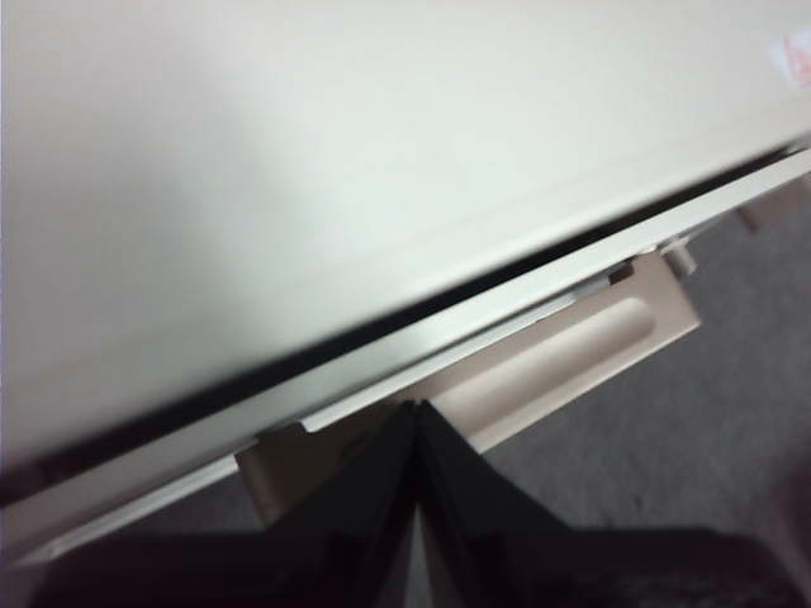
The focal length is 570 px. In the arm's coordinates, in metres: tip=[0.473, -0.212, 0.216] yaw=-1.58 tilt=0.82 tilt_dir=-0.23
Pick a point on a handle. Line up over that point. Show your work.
Handle: pixel (558, 360)
Where the gripper would land: (419, 443)
Error right in the picture ≈ 0.037 m
Error up in the picture ≈ 0.023 m
Picture right, in the arm's axes = (cos(yaw), sin(yaw)) = (cos(-1.58), sin(-1.58)) = (-0.009, -1.000)
Picture up, in the arm's axes = (-sin(yaw), cos(yaw)) = (1.000, -0.009)
Move = error right × picture right + error up × picture up = 0.037 × (-0.009, -1.000) + 0.023 × (1.000, -0.009) = (0.023, -0.037) m
Target = tip + move = (0.473, -0.212) + (0.023, -0.037) = (0.496, -0.249) m
Length of the move = √(0.023² + (-0.037)²) = 0.044 m
Lined up before moving (within 0.02 m)? 0.044 ≥ 0.02, so no
